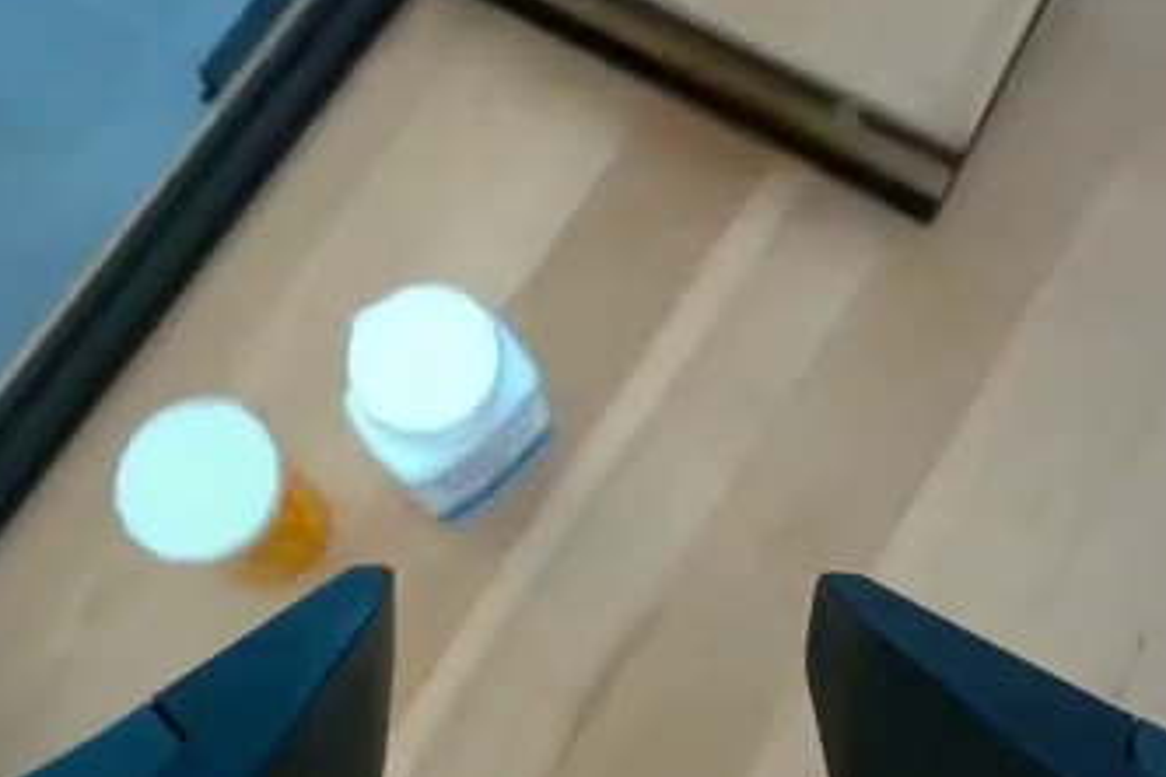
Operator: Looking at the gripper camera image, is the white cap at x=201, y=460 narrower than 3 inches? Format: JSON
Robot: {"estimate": true}
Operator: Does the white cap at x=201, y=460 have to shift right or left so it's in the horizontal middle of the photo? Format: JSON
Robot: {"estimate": "right"}
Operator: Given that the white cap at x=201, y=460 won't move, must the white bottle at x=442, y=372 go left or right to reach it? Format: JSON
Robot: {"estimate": "left"}
